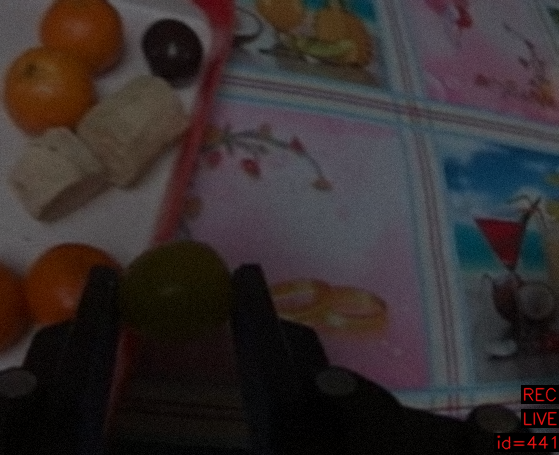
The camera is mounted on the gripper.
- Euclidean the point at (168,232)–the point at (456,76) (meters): 0.206
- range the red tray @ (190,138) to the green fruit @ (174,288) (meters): 0.097
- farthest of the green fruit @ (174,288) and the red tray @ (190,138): red tray
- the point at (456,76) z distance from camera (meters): 0.294
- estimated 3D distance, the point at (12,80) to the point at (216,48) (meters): 0.091
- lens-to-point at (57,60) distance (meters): 0.178
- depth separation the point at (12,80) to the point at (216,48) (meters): 0.051
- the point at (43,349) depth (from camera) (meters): 0.089
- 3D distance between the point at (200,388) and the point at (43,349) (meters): 0.098
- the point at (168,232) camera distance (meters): 0.172
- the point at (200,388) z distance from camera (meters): 0.181
